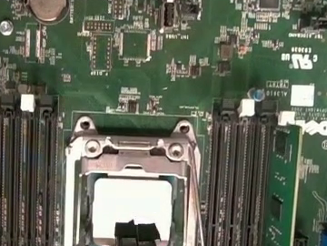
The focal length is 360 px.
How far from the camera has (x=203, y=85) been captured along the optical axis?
0.21 metres

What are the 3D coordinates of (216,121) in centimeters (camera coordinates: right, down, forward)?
(2.9, -0.1, 20.9)

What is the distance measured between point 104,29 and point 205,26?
0.06 meters

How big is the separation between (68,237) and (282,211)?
119mm

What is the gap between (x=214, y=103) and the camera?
0.21 m

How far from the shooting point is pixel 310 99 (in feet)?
0.72

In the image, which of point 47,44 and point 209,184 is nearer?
point 47,44

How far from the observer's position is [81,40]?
0.649ft

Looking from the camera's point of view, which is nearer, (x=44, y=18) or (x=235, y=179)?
(x=44, y=18)

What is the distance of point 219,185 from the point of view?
215 mm

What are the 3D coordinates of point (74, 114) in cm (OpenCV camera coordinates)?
(-5.1, -0.5, 20.2)

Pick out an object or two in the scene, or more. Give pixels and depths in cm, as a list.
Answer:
- socket [99,149]: 20.1 cm
- motherboard [125,72]: 20.3 cm

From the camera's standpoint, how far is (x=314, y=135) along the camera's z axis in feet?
0.73

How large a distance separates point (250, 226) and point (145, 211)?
0.204 feet

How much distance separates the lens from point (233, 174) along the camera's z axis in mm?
215

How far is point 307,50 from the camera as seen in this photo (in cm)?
21.5

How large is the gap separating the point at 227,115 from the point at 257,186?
4.8 centimetres
